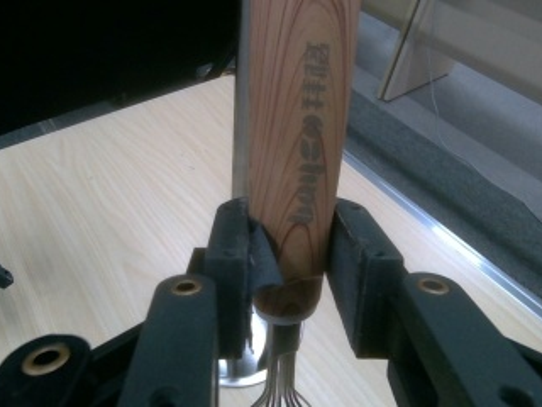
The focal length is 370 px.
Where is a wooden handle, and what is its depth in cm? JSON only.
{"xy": [302, 43], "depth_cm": 7.6}
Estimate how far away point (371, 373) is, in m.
0.373
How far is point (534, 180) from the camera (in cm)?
144.5
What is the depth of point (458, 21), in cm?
134.3
